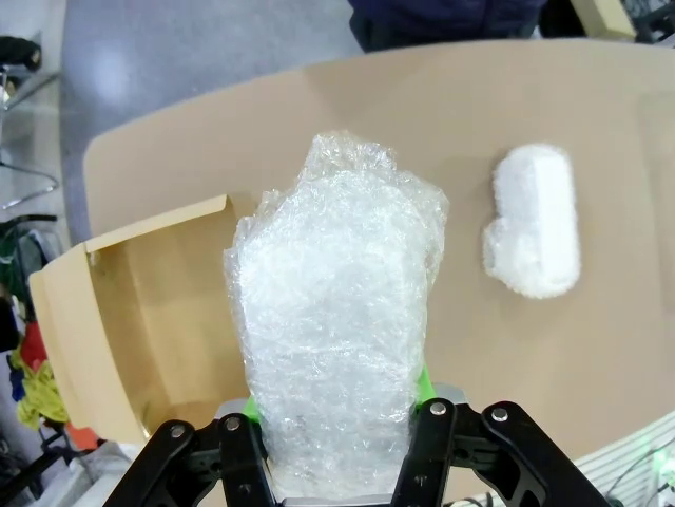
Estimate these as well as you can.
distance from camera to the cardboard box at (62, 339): 41.5cm
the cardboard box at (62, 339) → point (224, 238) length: 27.6cm
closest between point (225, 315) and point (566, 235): point (566, 235)
